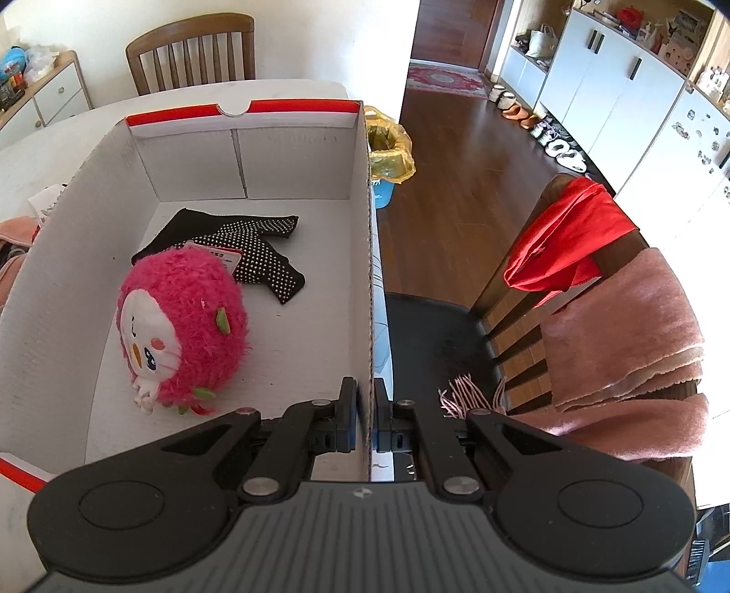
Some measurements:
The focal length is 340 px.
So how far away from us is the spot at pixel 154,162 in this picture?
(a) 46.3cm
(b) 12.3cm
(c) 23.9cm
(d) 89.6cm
c
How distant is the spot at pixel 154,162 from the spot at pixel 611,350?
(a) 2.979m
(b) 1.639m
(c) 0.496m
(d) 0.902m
c
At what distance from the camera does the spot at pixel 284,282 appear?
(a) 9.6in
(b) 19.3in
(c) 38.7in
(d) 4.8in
a
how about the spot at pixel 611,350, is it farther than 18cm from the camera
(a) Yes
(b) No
a
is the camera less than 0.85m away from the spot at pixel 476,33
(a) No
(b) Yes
a
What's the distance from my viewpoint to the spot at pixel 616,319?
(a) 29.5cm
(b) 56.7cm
a
